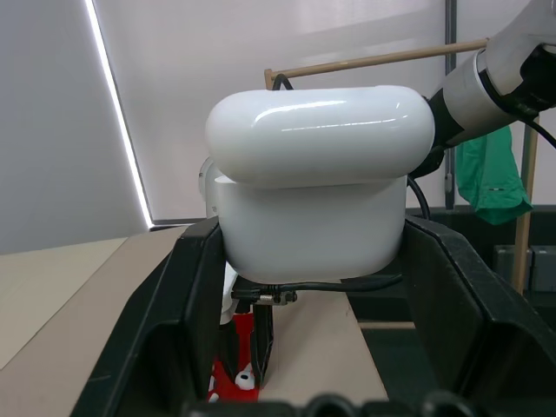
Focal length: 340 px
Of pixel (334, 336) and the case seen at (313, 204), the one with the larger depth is pixel (334, 336).
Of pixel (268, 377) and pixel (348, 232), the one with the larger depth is pixel (268, 377).
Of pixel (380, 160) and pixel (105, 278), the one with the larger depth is pixel (105, 278).
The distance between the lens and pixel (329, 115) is seven centimetres.
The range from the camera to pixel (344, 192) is eight centimetres.
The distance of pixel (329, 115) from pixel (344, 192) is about two centimetres.
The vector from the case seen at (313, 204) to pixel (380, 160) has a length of two centimetres.
